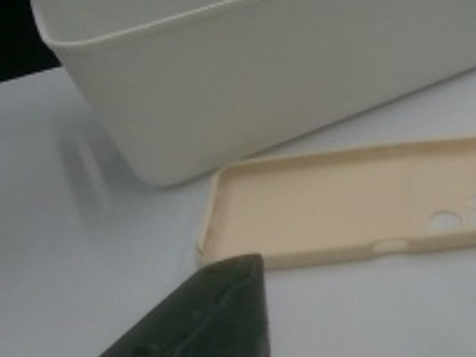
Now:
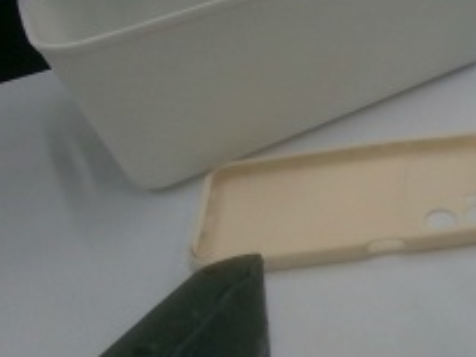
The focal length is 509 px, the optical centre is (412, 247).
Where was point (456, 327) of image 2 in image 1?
[459, 328]
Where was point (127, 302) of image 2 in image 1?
[133, 298]
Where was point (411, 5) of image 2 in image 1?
[419, 8]
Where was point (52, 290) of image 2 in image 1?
[59, 285]
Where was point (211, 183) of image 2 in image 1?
[218, 181]
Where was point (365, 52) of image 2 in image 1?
[372, 54]
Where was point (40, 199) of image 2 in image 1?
[49, 195]
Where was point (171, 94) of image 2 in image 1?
[180, 93]
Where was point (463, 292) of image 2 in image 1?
[466, 293]
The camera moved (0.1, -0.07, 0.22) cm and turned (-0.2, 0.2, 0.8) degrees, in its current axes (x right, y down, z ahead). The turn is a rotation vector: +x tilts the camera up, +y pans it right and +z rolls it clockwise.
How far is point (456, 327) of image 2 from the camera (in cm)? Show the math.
Match in image 1: (459, 328)
Lens distortion: small
With the camera's turn undone = (459, 328) rotated by (0.2, -0.2, -0.8) degrees = (458, 326)
Shift in x = 458 - 456 = 2 px, too small to triangulate
Depth ≈ 22.4 cm
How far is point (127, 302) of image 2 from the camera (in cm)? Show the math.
Match in image 1: (133, 298)
Lens distortion: small
With the camera's turn undone = (133, 298) rotated by (0.2, -0.2, -0.8) degrees = (132, 300)
Shift in x = 132 - 127 = 5 px, too small to triangulate
Depth ≈ 24.5 cm
